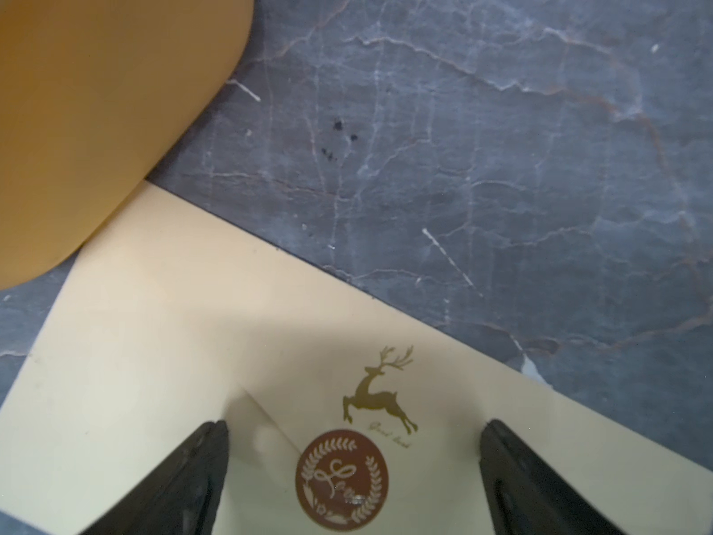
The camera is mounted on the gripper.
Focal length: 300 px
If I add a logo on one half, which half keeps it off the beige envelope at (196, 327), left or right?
right
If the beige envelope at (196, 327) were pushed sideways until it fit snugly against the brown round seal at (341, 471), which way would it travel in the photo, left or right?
right
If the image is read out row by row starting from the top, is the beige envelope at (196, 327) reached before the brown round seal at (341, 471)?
yes
